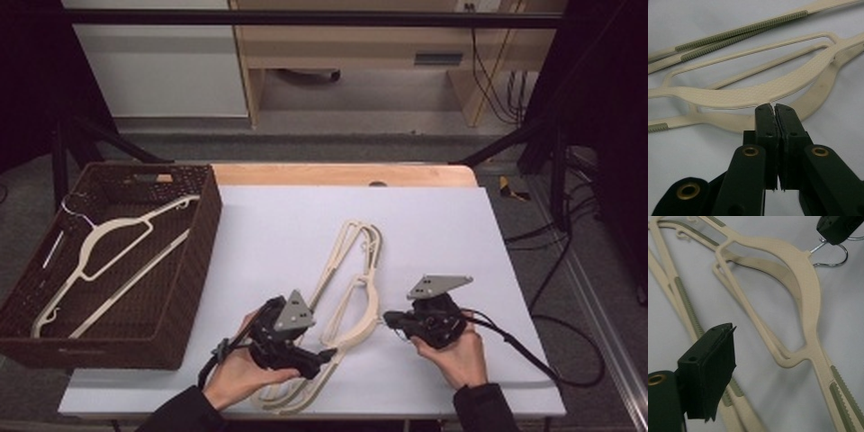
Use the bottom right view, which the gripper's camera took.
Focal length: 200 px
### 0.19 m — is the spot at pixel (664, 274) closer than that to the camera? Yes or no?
No.

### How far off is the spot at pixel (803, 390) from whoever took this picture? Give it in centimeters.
16.0

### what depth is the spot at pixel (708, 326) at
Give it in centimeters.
20.2

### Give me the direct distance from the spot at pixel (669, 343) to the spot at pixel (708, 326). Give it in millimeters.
39

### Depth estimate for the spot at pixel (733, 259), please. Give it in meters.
0.243

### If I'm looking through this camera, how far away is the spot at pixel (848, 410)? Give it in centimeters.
14.3

